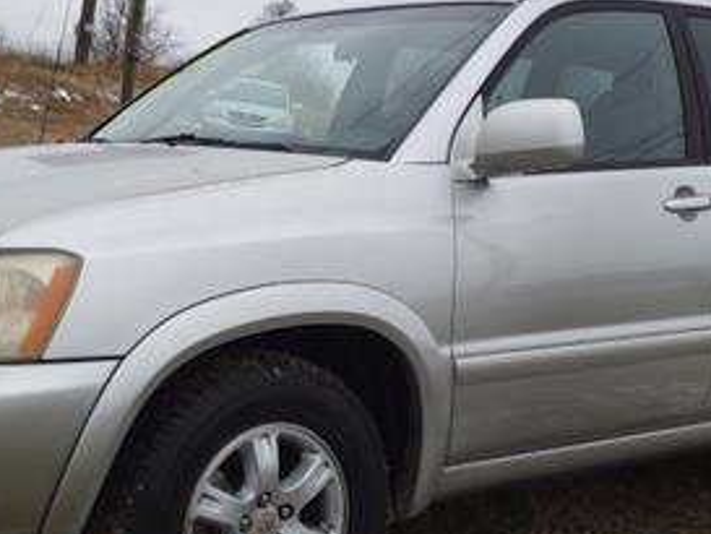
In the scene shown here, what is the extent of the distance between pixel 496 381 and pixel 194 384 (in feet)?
2.77

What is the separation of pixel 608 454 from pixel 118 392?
1.61 m

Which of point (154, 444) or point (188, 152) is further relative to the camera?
point (188, 152)

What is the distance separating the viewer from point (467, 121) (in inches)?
129

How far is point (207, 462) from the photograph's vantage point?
269 cm

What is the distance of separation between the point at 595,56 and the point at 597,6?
0.15 metres

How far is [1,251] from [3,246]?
0.01 metres

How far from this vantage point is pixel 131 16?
1777cm

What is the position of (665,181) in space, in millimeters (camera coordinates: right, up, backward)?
(854, 235, -3661)

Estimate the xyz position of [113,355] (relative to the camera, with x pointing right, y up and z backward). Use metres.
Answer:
(-0.48, -0.17, -2.55)

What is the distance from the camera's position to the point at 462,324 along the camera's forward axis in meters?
3.13

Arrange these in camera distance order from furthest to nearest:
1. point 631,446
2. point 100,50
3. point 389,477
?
1. point 100,50
2. point 631,446
3. point 389,477

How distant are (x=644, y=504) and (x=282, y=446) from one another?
2068 millimetres

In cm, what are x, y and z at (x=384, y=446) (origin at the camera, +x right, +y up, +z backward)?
(7, -44, -321)

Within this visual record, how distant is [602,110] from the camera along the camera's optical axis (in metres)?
3.67

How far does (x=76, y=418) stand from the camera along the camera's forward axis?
2497 mm

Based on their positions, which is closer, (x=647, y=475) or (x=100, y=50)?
(x=647, y=475)

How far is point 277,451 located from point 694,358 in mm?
1456

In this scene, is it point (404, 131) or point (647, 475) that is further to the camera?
point (647, 475)

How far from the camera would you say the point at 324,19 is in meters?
4.03

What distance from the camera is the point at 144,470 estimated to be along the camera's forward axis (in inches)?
103

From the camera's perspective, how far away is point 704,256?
373cm

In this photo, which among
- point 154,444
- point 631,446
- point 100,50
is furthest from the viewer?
point 100,50
